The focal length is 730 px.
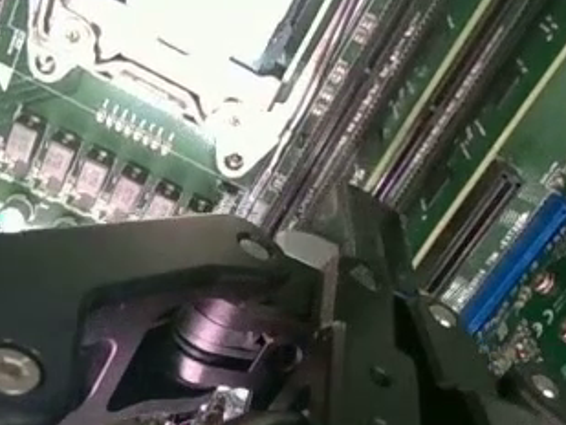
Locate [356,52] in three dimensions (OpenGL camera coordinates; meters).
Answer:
(0.019, 0.041, -0.192)

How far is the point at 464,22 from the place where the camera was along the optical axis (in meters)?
0.178

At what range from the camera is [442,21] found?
0.612ft

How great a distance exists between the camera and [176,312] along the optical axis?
4.44 inches

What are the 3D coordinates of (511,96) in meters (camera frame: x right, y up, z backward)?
(0.055, 0.028, -0.174)

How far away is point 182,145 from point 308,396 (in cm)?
12.3

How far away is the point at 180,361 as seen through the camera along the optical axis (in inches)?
4.38

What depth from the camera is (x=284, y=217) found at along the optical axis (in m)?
0.213

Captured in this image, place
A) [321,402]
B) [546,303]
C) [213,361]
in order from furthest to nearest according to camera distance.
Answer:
[546,303] > [213,361] > [321,402]

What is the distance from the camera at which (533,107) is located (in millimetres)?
197

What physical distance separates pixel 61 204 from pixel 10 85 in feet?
0.119

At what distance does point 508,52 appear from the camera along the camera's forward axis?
0.607 ft

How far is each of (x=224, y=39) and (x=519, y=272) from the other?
0.104 metres

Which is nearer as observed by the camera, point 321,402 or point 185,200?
point 321,402

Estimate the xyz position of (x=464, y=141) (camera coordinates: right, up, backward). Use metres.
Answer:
(0.047, 0.018, -0.189)

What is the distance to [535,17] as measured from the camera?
18.0 cm

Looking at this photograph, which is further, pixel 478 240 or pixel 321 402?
pixel 478 240

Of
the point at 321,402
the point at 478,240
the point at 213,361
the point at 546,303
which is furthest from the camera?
the point at 478,240

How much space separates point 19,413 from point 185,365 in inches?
1.74

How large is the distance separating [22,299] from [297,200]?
0.133 meters

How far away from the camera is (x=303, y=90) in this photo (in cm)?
19.6

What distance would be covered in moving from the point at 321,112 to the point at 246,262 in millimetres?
94

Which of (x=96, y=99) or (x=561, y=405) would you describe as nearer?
(x=561, y=405)
